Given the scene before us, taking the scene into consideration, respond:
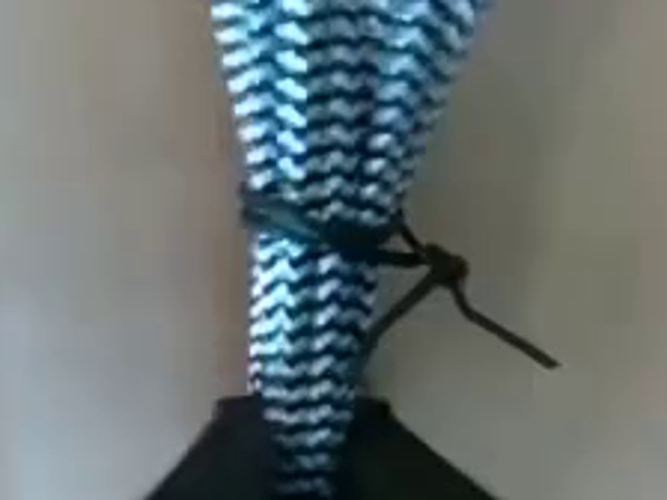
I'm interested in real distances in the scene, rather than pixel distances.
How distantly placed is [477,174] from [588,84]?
0.039 ft

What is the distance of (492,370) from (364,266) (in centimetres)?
1.9

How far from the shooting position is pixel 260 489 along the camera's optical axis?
81mm

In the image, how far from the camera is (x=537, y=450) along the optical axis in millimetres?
100

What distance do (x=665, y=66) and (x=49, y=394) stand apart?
0.206ft

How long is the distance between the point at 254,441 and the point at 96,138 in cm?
3.2

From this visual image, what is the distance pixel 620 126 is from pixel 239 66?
3.5cm

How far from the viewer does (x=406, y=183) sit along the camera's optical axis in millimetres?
85

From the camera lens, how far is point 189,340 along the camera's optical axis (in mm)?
89

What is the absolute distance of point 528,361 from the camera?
0.096 m

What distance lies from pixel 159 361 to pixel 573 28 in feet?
0.154

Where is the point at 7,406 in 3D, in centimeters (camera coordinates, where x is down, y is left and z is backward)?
(1.5, 3.1, -8.8)

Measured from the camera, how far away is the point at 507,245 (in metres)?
0.092

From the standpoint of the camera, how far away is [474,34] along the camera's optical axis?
8.4 cm

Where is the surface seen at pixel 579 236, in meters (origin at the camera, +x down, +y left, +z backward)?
(-0.001, -0.022, -0.093)

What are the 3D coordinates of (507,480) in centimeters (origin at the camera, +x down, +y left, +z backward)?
(2.4, -1.8, -10.1)

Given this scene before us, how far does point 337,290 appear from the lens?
0.283 ft

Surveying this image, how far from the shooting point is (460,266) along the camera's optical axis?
9.2 centimetres
